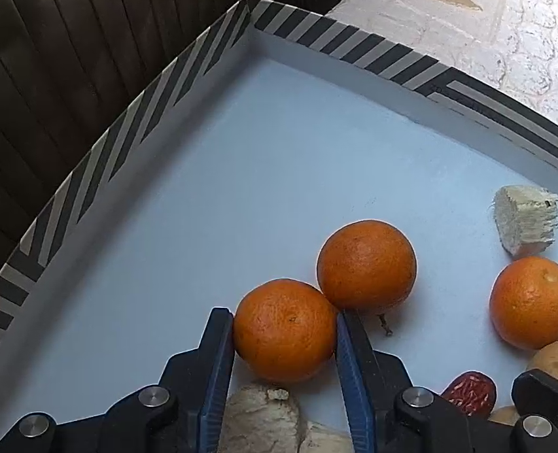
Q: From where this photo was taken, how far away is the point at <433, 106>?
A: Approximately 166 millimetres
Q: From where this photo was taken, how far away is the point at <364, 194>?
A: Approximately 162 millimetres
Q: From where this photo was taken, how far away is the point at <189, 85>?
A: Approximately 162 millimetres
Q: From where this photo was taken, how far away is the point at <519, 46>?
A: Approximately 212 millimetres
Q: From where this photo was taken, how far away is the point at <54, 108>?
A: Approximately 211 millimetres
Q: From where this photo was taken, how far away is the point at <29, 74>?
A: Approximately 181 millimetres
